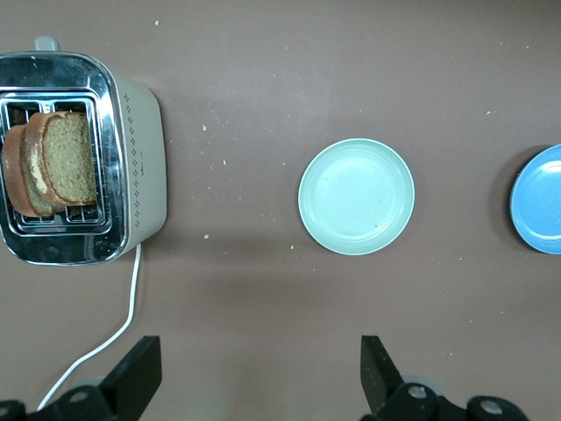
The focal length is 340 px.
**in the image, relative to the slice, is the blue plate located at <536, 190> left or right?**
right

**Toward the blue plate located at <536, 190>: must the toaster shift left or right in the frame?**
right

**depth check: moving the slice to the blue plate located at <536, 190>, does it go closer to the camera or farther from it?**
farther

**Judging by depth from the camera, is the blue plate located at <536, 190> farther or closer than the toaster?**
farther

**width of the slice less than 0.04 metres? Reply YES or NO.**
NO

